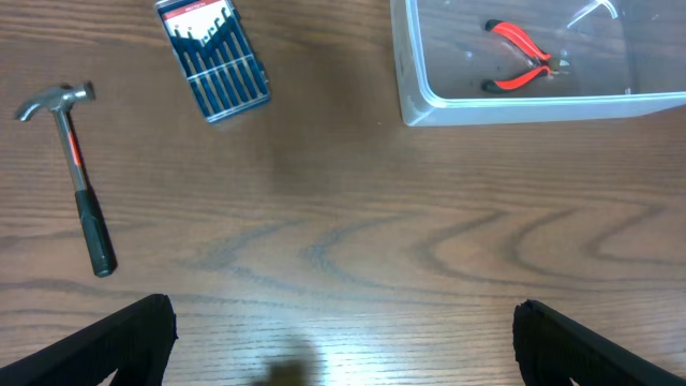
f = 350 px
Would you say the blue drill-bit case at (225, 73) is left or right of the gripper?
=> Left.
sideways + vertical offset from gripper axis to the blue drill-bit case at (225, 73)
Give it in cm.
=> 11.9 centimetres to the left, 2.7 centimetres up.
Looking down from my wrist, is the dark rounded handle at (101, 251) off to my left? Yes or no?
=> Yes.
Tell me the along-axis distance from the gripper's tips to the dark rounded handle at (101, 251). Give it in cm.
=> 18.8 centimetres.
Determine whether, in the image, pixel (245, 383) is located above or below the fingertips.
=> Below.
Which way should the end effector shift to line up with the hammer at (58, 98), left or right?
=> Left.
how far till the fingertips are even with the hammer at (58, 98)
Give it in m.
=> 0.263 metres.
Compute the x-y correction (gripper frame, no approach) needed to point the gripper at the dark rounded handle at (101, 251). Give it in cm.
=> 22.3 centimetres to the left, 11.4 centimetres down.
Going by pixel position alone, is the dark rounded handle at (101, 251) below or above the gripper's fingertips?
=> Above.
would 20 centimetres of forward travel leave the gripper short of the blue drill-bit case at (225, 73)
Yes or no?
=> Yes.
